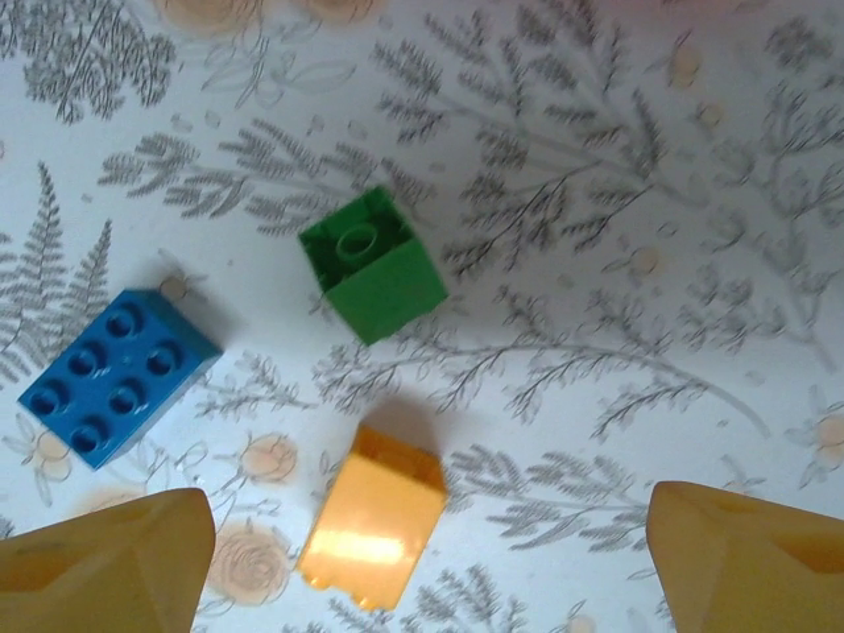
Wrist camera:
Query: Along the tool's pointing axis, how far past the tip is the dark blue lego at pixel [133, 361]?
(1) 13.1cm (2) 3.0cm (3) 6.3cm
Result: 3
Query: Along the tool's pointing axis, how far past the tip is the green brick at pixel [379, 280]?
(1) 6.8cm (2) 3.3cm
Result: 1
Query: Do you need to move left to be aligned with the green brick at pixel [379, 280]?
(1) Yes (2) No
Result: 1
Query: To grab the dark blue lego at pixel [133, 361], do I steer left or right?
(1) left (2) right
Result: 1
